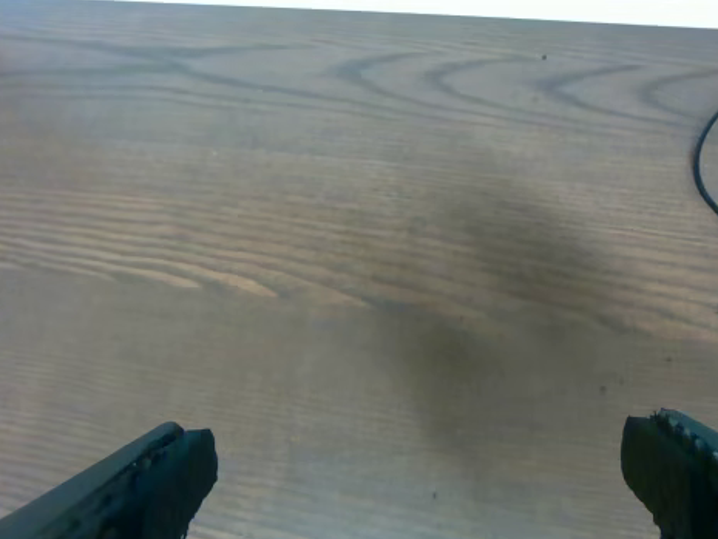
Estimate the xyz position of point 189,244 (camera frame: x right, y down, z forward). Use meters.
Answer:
(-0.138, -0.020, 0.429)

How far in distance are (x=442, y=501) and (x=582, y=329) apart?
15.4 centimetres

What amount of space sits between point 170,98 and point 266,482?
1.258ft

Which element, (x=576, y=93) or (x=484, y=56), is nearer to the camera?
(x=576, y=93)

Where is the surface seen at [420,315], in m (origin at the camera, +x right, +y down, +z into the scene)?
(0.046, 0.034, 0.370)

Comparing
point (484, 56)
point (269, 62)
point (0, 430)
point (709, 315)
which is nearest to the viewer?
point (709, 315)

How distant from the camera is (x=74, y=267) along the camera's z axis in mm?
433

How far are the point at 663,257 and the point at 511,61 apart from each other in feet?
0.81

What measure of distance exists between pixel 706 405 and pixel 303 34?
1.660 ft

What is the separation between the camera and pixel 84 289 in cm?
42.1

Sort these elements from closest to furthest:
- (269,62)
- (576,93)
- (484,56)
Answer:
1. (576,93)
2. (484,56)
3. (269,62)

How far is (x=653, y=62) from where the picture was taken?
18.26 inches

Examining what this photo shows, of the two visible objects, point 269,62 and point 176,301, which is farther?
point 269,62

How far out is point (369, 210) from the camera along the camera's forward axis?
422mm

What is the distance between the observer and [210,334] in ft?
1.27

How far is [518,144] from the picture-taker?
43.5cm

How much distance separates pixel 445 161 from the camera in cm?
43.7

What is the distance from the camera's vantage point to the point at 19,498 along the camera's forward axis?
0.35 m

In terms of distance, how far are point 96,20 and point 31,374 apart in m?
0.42

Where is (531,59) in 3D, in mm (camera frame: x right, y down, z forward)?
(173, -211, 485)

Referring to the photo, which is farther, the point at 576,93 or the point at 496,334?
the point at 576,93

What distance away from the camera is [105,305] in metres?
0.41

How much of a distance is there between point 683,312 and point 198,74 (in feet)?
1.64
